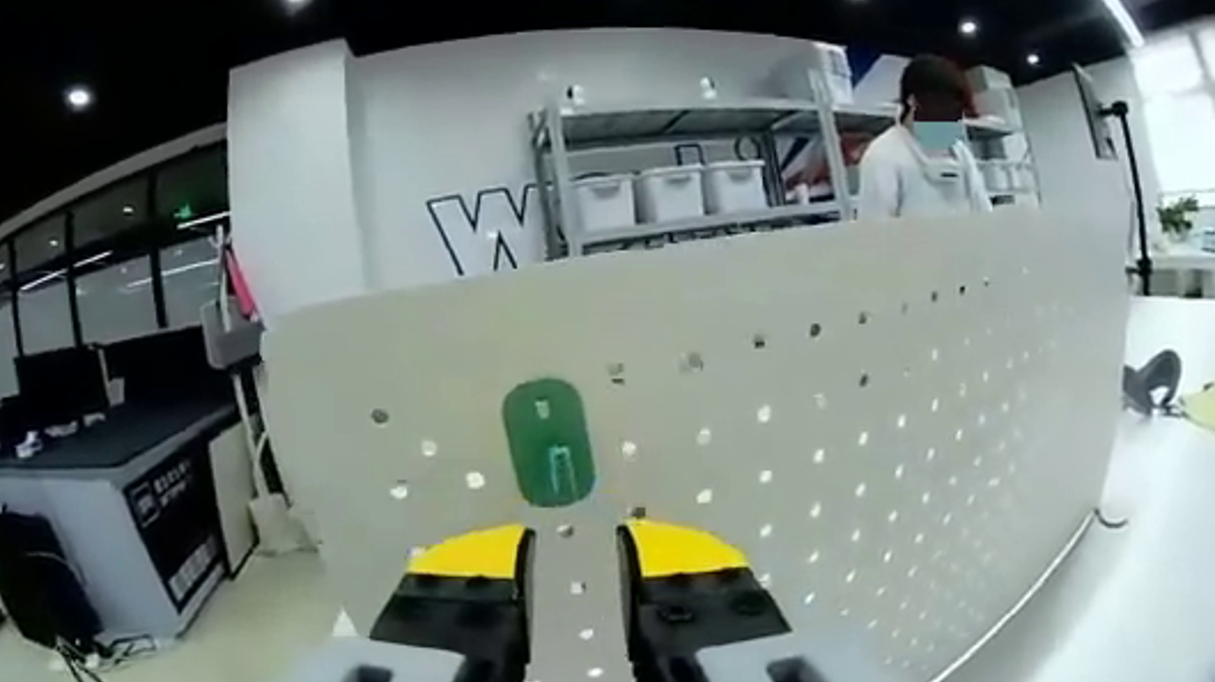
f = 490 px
distance from camera to the white perforated mounting plate located at (853, 403)	17 centimeters
the green hook located at (550, 442) est. width	3 centimeters
